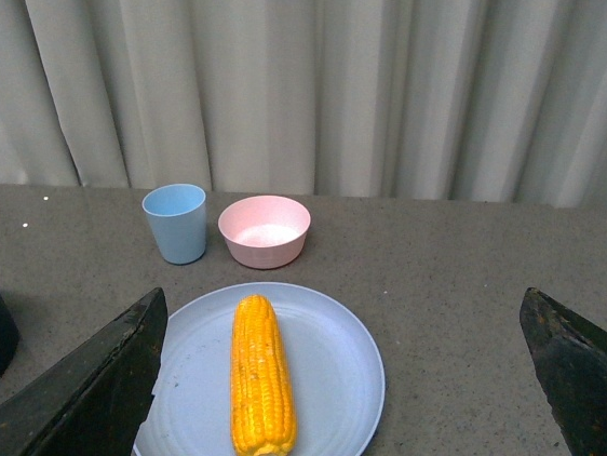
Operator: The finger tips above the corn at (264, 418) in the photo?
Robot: Yes
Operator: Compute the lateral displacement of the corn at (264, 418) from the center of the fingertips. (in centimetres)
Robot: Left by 3.5 centimeters
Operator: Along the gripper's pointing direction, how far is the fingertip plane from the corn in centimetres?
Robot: About 12.0 centimeters
